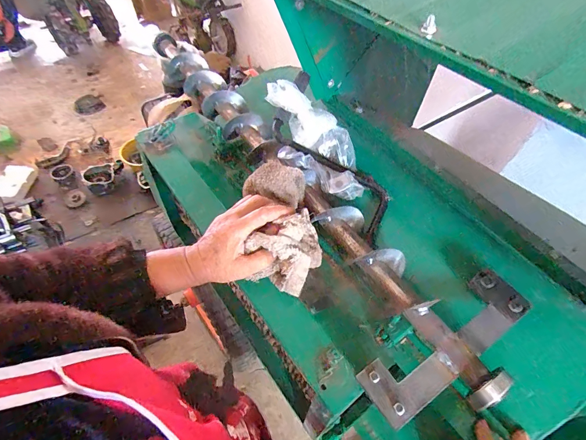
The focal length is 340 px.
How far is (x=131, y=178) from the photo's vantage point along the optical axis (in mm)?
2126

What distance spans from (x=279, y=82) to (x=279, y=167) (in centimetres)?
13.4

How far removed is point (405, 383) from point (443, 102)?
1.090 metres

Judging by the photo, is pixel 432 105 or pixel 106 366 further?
pixel 432 105

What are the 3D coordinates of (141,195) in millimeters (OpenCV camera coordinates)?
(-963, -157, 2144)

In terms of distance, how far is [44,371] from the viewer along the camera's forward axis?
0.716 feet

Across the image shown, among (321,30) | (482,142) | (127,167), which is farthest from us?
(127,167)

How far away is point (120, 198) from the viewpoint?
2.124m

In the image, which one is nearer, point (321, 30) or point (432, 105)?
point (321, 30)

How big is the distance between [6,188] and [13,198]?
93 millimetres

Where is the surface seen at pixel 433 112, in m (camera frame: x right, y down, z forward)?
(0.512, -0.392, 1.223)

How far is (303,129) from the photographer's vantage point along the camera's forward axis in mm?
528

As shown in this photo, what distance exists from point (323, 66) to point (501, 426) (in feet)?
1.864

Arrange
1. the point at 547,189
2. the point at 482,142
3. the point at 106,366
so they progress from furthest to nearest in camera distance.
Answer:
1. the point at 482,142
2. the point at 547,189
3. the point at 106,366

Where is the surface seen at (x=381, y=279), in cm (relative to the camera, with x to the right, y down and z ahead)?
(11.1, 7.5, 42.3)

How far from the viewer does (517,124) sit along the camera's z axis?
1.091 metres

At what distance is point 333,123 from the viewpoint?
1.680 feet

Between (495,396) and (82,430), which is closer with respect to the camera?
(82,430)

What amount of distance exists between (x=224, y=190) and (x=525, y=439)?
58.3 cm

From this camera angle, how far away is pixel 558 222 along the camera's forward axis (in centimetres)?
75.1

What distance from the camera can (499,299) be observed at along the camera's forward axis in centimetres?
38.8

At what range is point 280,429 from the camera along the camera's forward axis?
1277mm

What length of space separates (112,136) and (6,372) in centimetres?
266.8
